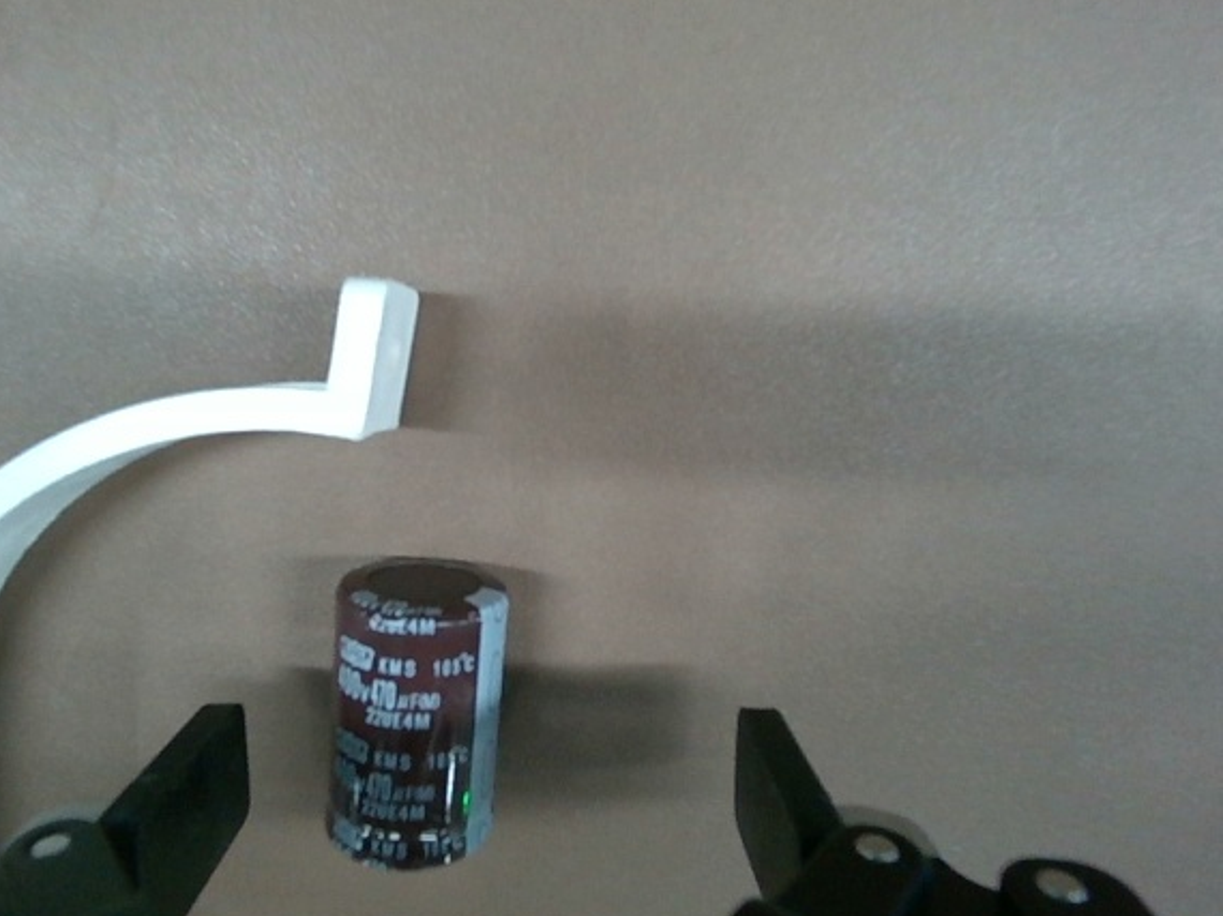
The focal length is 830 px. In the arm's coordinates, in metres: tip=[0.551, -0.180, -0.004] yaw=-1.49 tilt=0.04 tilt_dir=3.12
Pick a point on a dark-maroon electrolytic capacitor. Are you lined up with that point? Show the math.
Dark-maroon electrolytic capacitor: pixel (415, 713)
Spot straight below the gripper: (491, 754)
Error right in the image ≈ -0.009 m
Error up in the image ≈ 0.021 m
Image right, in the arm's axes = (cos(yaw), sin(yaw)) = (cos(-1.49), sin(-1.49)) = (0.081, -0.997)
Image up, in the arm's axes = (-sin(yaw), cos(yaw)) = (0.997, 0.081)
Move = error right · image right + error up · image up = -0.009 · (0.081, -0.997) + 0.021 · (0.997, 0.081) = (0.020, 0.011) m
Goal = tip + move = (0.551, -0.180) + (0.020, 0.011) = (0.571, -0.169) m
Length of the move = √(0.020² + 0.011²) = 0.023 m
Lined up (within 0.02 m)? 0.023 ≥ 0.02, so no
